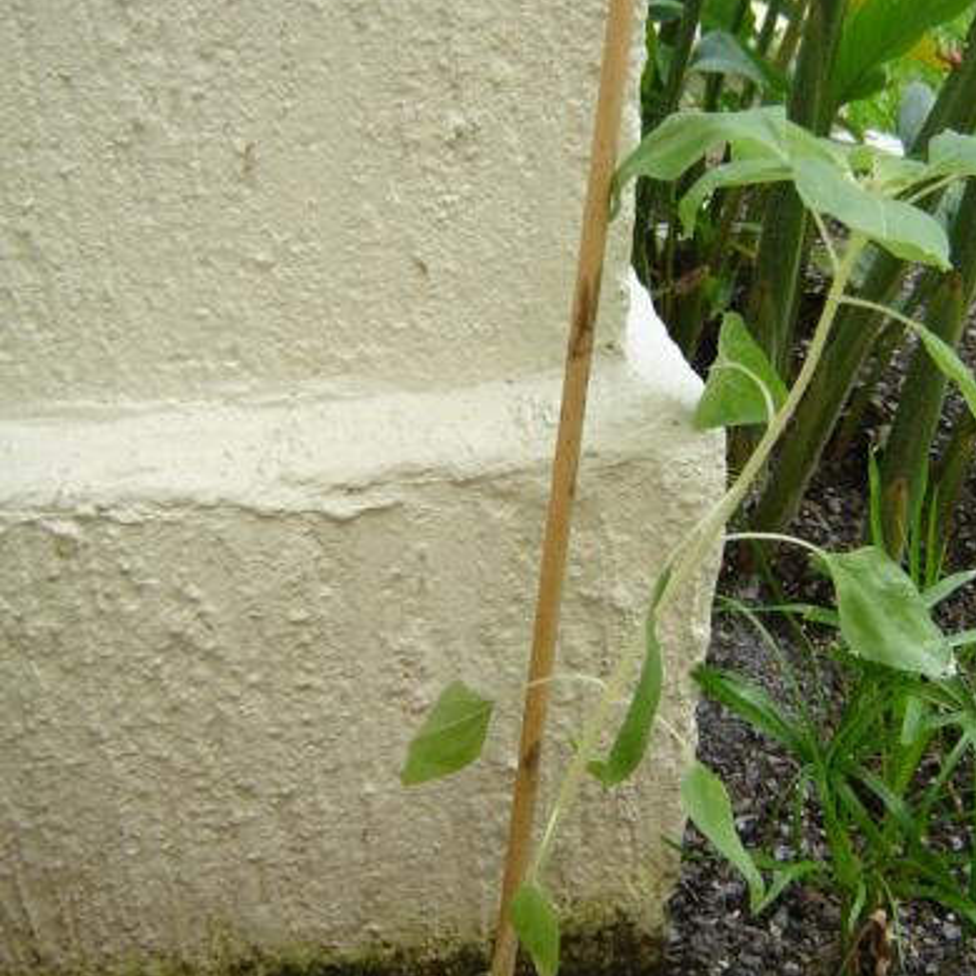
Between the leafy plant seen at (769, 409) and the thin wooden stick seen at (559, 479), the distance is 11 centimetres.
The depth at the thin wooden stick is 110 centimetres.
The range from the camera to the leafy plant seen at (769, 409) is 111 centimetres.
For the green leaf seen at (639, 701) versus point (499, 116), closer to the camera is the green leaf seen at (639, 701).
